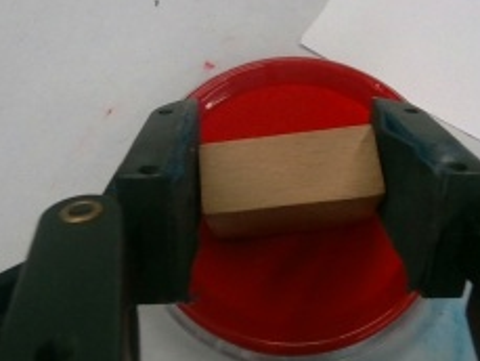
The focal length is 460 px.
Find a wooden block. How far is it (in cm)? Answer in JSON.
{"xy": [294, 181], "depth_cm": 8.5}
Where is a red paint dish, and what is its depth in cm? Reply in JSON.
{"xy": [298, 294], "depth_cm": 10.4}
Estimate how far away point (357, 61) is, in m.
0.141
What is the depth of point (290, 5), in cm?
15.1
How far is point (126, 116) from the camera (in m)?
0.139
